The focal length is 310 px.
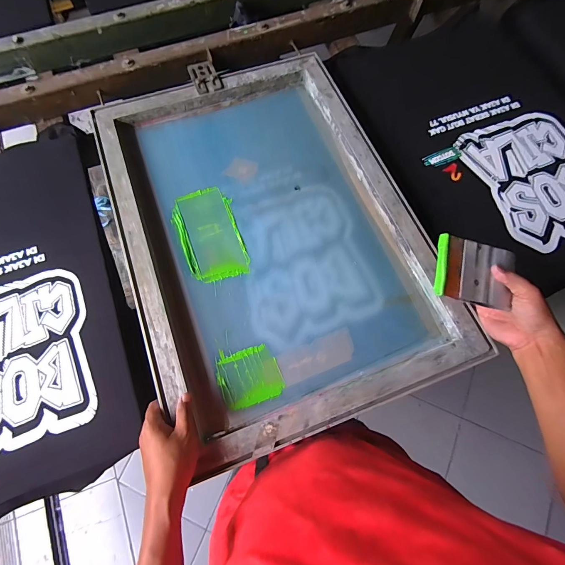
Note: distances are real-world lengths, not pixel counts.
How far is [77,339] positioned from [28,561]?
50.03 inches

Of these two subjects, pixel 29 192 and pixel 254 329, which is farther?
pixel 29 192

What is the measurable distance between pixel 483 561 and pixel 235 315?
382 mm

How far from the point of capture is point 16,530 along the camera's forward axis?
44.60 inches

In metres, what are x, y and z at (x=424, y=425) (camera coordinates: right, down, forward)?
(0.585, 0.590, 1.324)

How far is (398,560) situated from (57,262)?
61.3 centimetres

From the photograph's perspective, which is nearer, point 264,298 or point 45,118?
point 264,298

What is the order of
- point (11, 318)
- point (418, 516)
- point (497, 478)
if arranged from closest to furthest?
point (418, 516)
point (11, 318)
point (497, 478)

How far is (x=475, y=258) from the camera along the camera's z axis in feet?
1.404

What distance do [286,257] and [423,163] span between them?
0.336m

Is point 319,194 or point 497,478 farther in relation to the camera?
point 497,478

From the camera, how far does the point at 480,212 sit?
0.606m

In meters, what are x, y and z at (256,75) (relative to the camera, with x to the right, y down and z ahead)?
(-0.054, -0.416, 0.633)

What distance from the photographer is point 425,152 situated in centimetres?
63.4

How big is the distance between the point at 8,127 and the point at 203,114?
15.39 inches

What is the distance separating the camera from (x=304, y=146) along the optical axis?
621 mm

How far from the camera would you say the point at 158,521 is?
1.092ft

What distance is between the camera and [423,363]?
45.4cm

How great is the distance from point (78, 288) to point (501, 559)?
608mm

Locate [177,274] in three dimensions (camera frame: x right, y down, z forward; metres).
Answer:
(-0.174, -0.014, 0.513)

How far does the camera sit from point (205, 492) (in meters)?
1.233

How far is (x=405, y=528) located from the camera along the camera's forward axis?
254 millimetres

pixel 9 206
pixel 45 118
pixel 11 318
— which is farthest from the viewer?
pixel 45 118
